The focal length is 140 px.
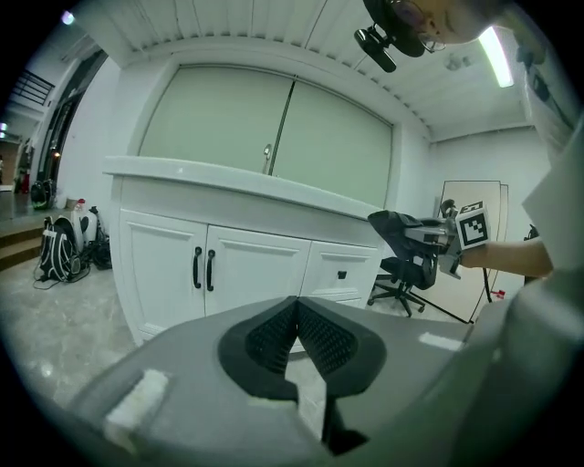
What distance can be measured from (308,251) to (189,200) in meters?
0.352

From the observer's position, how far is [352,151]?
1.553 meters

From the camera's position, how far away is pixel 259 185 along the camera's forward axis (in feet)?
0.989

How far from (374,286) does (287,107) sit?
2.374m

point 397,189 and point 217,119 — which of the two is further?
point 397,189

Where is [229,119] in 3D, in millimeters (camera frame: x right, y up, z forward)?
(-690, 1202, 1169)

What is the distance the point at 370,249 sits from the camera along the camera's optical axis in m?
0.468

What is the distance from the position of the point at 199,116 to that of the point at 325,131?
1.471 m

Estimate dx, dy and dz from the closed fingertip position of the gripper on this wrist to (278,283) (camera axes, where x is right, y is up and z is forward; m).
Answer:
(-0.051, -0.105, 0.285)

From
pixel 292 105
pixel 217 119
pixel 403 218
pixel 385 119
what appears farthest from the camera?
pixel 385 119

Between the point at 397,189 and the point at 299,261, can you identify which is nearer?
the point at 299,261

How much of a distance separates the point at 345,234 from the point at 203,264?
1.412ft

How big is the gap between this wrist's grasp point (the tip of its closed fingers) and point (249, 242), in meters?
0.269

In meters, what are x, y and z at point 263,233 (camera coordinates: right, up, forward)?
(-0.080, -0.007, 0.359)

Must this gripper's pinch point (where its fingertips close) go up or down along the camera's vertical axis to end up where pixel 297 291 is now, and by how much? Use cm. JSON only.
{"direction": "down", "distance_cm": 14.2}

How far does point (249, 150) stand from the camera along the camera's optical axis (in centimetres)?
128.8

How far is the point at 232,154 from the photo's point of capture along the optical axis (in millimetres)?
1253

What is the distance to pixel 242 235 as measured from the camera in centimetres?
34.1

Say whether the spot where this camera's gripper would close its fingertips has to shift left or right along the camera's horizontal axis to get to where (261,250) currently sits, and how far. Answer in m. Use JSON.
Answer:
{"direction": "left", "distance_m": 0.094}

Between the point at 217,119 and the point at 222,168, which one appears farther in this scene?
the point at 217,119

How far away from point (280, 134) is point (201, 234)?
1.483m

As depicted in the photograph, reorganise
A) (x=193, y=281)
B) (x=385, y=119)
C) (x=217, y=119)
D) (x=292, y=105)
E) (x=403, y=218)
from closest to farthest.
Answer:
1. (x=403, y=218)
2. (x=193, y=281)
3. (x=217, y=119)
4. (x=292, y=105)
5. (x=385, y=119)

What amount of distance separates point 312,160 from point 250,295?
4.973ft

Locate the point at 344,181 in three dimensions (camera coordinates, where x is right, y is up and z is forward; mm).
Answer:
(634, 604, 1591)

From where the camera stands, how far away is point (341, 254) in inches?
17.09

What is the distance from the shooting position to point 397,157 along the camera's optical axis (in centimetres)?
160.6

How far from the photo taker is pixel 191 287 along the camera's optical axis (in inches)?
12.58
